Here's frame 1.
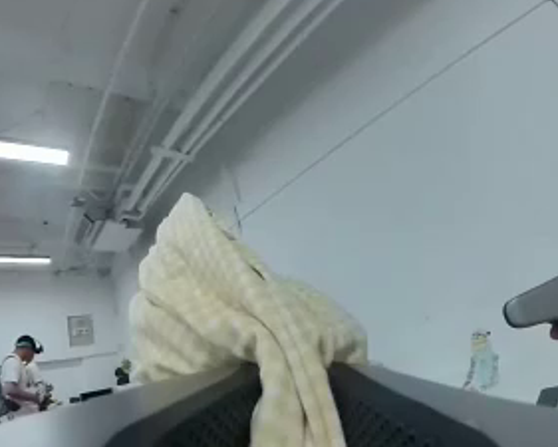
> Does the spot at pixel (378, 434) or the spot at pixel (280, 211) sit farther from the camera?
The spot at pixel (280, 211).
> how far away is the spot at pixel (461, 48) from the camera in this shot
1.24 m.
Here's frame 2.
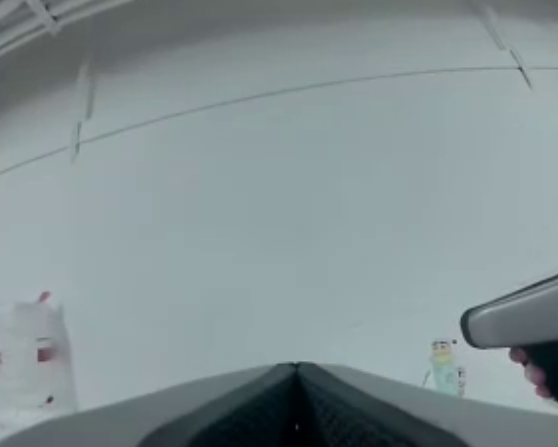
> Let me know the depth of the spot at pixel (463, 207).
1.15 m.
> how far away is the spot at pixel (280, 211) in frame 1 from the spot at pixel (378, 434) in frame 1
2.06 m.
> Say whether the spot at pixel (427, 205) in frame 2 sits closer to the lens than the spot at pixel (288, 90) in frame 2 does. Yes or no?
Yes.
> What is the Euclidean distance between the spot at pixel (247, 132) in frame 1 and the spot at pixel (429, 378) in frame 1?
2.20 m.
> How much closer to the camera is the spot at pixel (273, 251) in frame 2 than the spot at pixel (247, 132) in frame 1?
1.29 m.
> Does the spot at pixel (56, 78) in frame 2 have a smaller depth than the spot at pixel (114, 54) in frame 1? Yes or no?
Yes.
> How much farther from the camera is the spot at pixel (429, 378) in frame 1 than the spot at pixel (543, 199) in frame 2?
0.18 m.
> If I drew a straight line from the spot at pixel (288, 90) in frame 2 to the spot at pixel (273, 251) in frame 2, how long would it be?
0.78 m.
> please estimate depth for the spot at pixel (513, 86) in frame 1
1.07 m.
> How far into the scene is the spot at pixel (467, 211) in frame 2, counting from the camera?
1.14 m.
